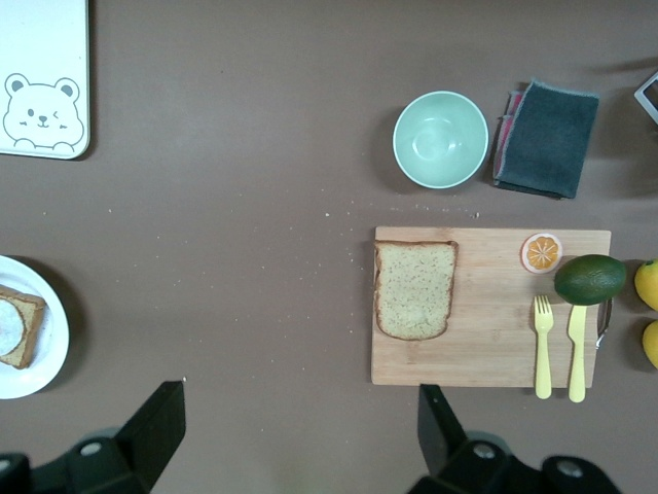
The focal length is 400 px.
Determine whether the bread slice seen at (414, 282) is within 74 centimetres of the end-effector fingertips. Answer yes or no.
Yes
